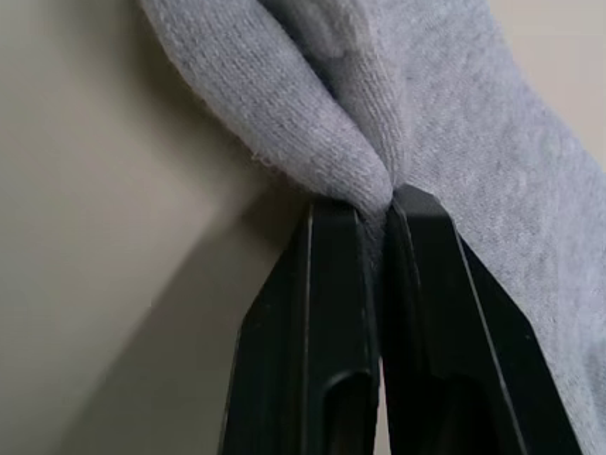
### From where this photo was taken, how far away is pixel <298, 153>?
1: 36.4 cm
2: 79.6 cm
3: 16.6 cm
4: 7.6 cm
4

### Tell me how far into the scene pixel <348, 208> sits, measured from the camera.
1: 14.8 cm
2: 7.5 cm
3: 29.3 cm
2

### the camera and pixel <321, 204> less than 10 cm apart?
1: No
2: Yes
2

